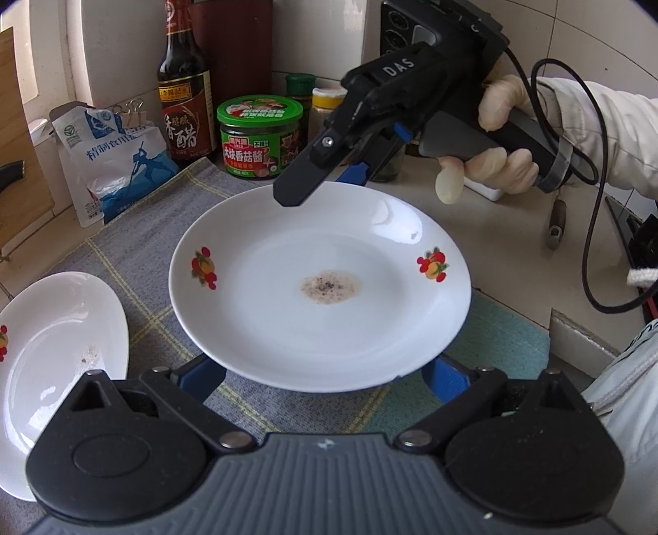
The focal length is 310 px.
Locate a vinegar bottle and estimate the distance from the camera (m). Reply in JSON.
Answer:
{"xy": [184, 91], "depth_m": 0.277}

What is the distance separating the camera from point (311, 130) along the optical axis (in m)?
0.35

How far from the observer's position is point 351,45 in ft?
0.98

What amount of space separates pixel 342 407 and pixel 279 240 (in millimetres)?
115

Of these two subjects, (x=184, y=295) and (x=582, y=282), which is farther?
(x=582, y=282)

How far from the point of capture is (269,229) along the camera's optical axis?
0.21 meters

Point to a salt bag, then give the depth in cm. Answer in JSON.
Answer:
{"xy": [119, 164], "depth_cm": 26.5}

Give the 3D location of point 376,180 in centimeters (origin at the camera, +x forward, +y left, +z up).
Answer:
(34.7, -5.9, 11.2)

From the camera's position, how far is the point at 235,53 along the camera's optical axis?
30.7cm

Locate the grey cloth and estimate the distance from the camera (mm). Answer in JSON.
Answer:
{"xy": [136, 264], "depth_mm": 237}

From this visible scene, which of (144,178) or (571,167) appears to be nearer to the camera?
(571,167)

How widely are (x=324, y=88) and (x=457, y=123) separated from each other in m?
0.23

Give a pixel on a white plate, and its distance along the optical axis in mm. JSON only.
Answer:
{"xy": [263, 313], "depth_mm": 168}

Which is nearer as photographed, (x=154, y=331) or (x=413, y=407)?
(x=413, y=407)

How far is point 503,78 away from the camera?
0.502ft

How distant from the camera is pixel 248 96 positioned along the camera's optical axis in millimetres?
341

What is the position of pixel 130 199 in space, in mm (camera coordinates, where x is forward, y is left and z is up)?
(283, 216, 84)

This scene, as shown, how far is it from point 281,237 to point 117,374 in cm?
14.1

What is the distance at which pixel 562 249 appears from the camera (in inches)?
11.67

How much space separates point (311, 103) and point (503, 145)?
264 mm

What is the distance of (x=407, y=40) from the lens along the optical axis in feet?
0.57
